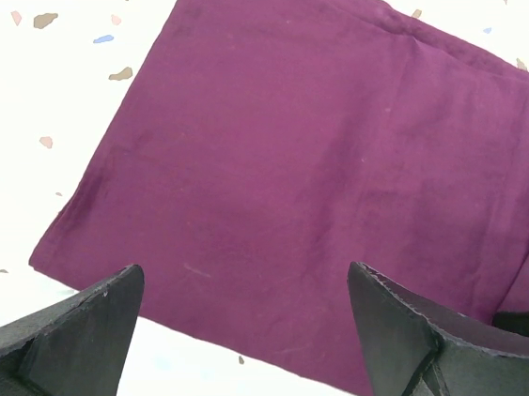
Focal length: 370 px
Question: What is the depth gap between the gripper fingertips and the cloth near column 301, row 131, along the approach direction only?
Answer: Approx. 16.0 centimeters.

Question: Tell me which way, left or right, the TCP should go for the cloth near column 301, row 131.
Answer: Looks like right.

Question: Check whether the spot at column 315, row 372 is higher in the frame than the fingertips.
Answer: No.

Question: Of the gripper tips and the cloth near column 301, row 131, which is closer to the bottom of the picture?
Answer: The gripper tips are closer to the bottom edge than the cloth near column 301, row 131.

